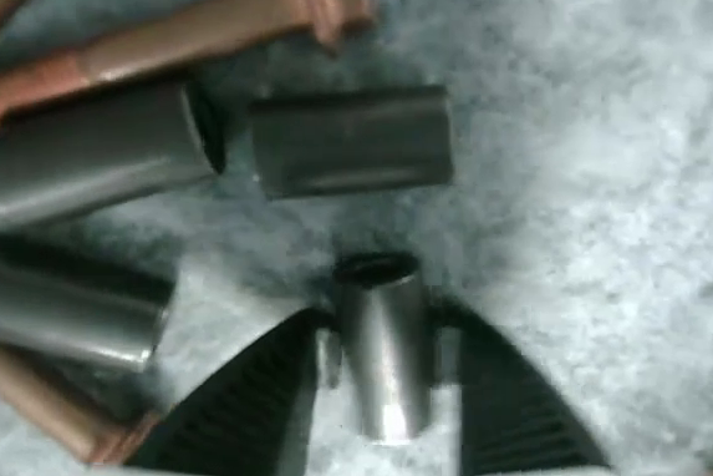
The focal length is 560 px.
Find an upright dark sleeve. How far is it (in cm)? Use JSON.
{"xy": [382, 357], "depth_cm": 10.5}
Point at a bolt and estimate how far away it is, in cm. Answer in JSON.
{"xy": [197, 25], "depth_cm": 9.2}
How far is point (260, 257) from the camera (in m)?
0.116
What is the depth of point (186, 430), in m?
0.085
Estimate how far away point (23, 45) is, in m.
0.100
